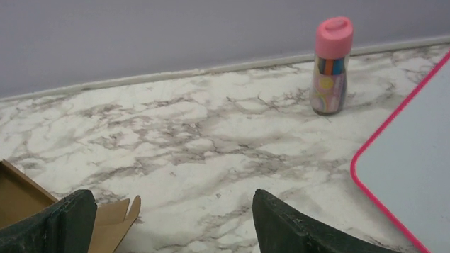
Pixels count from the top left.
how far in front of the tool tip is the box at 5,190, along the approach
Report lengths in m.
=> 0.126
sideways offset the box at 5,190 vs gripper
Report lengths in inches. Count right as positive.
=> -8.3
